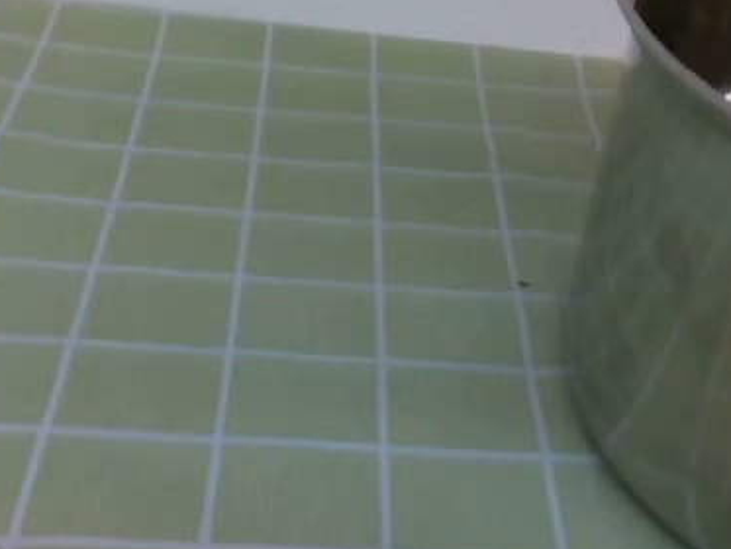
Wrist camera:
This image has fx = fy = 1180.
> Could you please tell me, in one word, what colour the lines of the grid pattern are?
White
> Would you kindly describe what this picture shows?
A shiny metal container stands at the right on a green surface with a pale grid pattern, with a plain white area behind it.
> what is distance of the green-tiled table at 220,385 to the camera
About 36.6 cm
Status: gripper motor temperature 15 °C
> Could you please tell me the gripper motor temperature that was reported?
15 °C
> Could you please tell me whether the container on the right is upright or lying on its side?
The container is standing upright.
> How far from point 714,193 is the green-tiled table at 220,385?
About 16.5 cm
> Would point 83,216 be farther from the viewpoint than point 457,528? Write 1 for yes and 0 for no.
1
